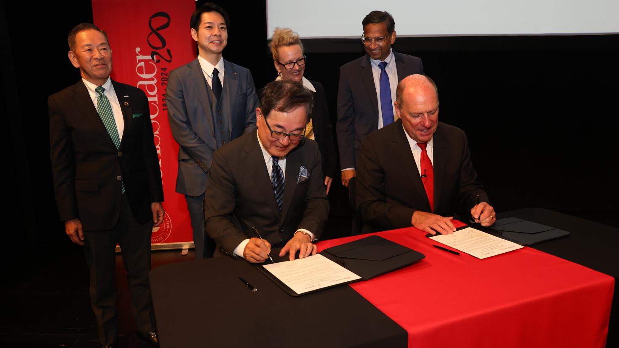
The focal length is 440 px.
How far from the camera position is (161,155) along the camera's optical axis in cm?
402

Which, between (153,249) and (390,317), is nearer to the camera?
(390,317)

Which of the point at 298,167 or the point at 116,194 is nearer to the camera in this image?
the point at 298,167

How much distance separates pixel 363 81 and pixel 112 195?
1.91 metres

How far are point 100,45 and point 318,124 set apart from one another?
1545 millimetres

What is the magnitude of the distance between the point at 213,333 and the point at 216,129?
1810 millimetres

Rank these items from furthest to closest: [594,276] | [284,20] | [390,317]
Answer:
[284,20], [594,276], [390,317]

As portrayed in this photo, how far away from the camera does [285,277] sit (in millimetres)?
1480

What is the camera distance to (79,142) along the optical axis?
235cm

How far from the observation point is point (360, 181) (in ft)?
8.05

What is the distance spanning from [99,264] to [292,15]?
113 inches

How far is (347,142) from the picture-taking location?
132 inches

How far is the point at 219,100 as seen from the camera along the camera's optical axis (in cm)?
284

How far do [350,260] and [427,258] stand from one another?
0.30 m

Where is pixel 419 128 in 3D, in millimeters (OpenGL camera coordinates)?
(559, 231, -2238)

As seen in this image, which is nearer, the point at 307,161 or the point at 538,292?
the point at 538,292

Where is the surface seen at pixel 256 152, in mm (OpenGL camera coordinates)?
(-238, 96, -1972)

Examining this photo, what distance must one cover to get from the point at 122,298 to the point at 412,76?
2603 mm

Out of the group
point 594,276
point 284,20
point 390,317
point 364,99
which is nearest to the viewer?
point 390,317

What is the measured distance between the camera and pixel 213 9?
109 inches

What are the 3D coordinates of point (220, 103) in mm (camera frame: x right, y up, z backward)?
(-571, 451, -2832)

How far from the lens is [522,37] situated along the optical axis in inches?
184

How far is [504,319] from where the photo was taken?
51.8 inches
